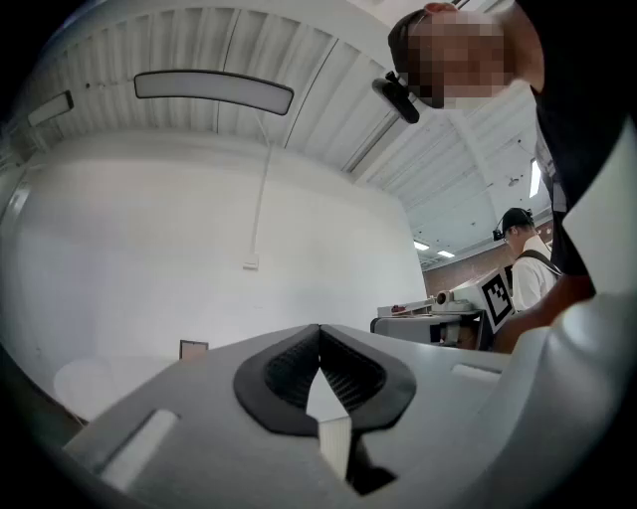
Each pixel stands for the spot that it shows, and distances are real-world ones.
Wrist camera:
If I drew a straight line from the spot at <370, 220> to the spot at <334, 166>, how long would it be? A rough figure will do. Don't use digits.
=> eighty-one centimetres
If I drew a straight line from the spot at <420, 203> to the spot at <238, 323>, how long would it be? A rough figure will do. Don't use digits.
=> three hundred thirteen centimetres
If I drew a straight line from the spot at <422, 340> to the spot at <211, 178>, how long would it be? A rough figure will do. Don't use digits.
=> one hundred forty-four centimetres
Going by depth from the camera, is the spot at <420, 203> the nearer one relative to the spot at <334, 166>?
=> no
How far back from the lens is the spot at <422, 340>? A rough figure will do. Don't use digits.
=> fourteen centimetres
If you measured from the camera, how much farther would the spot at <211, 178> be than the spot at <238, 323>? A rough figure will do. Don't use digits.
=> twenty-one centimetres
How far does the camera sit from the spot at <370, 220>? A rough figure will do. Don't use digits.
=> one hundred sixty-seven centimetres
